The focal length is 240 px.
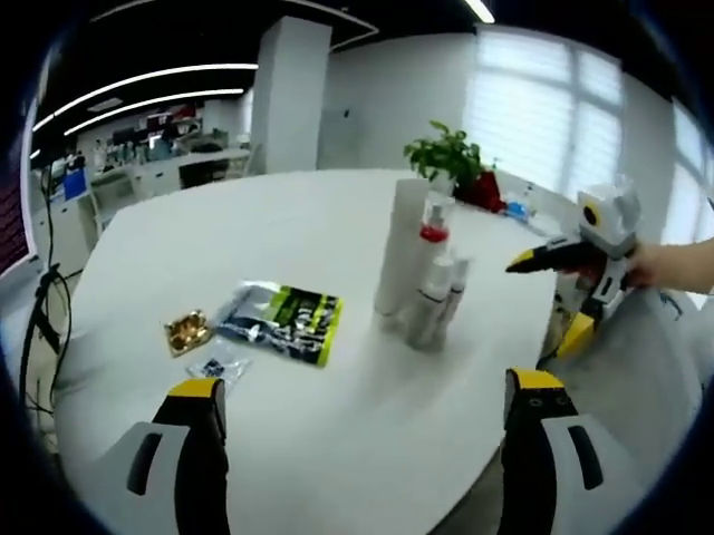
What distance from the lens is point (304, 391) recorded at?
21.0cm

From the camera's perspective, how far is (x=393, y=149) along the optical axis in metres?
2.773

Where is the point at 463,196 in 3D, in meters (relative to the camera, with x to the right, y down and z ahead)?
(0.496, -0.339, 1.050)

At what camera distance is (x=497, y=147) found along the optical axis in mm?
1897

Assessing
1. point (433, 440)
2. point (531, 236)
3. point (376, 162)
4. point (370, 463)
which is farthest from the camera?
point (376, 162)

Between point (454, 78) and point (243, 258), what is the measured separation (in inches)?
110.87

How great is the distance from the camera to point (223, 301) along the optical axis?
11.67 inches

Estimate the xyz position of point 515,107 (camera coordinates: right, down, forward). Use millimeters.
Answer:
(1521, -1567, 1570)

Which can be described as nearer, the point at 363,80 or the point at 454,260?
the point at 454,260

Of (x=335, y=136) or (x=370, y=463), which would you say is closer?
(x=370, y=463)

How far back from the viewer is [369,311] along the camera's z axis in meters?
0.327

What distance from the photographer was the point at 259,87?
2.177 meters

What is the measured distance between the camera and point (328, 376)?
0.757 ft

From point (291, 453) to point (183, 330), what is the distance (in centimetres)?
20.5

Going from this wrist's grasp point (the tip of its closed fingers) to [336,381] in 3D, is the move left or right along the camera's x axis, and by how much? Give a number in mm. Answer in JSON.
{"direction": "left", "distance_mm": 24}

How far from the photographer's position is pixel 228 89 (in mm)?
3561

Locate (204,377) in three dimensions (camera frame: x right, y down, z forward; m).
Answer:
(-0.170, 0.120, 0.193)

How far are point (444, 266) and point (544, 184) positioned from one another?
92.88 inches

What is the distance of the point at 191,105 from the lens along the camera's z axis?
3.174 metres

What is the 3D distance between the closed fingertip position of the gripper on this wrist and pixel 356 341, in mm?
159

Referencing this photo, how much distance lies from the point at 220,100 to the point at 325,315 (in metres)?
5.868

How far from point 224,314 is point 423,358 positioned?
261mm

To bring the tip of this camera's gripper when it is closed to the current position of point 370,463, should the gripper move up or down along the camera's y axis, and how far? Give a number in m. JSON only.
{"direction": "down", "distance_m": 0.121}

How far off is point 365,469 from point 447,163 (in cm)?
101.1

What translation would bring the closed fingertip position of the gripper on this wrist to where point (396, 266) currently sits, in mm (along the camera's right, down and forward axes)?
(38, -50, 117)

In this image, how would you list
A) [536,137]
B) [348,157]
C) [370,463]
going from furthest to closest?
[348,157] > [536,137] > [370,463]

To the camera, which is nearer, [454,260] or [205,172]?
[454,260]
